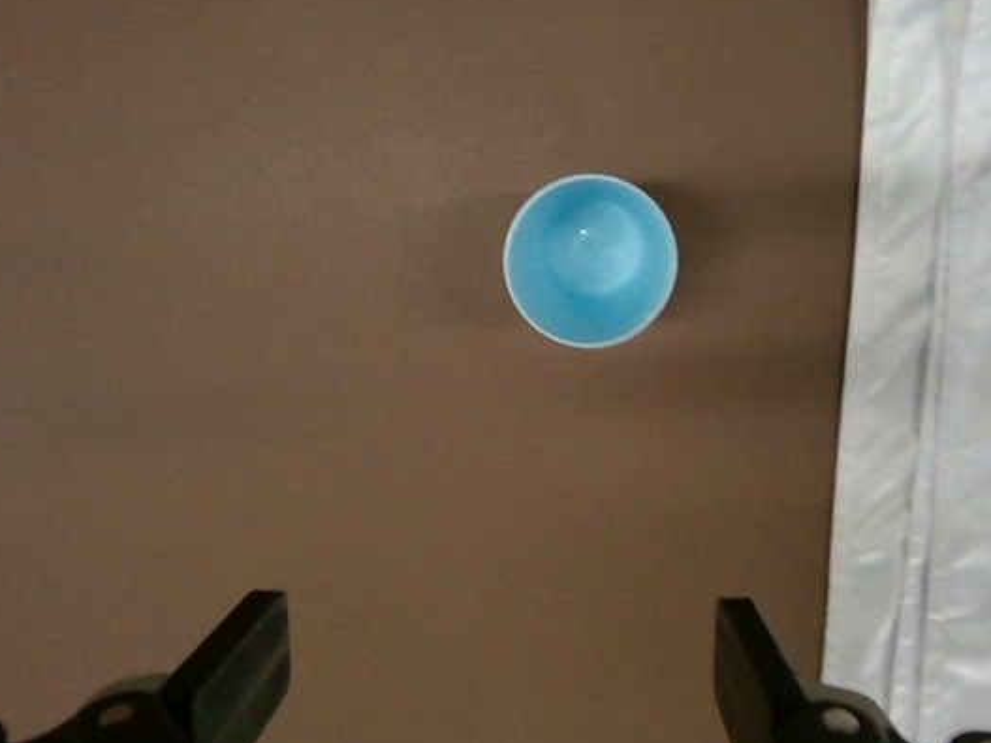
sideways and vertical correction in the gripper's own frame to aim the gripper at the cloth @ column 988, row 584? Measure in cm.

To center the cloth @ column 988, row 584 on the tool axis, the gripper moves 26.6 cm to the right and 9.3 cm down.

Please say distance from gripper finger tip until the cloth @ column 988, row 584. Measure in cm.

The cloth @ column 988, row 584 is 37.7 cm away.

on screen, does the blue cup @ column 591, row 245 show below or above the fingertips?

In the picture, the blue cup @ column 591, row 245 is above the fingertips.

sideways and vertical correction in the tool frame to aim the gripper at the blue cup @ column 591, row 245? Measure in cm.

Move 3.3 cm to the right and 10.2 cm up.

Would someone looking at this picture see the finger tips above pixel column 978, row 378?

No.

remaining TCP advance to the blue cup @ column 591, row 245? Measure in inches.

The blue cup @ column 591, row 245 is 9.7 in ahead.

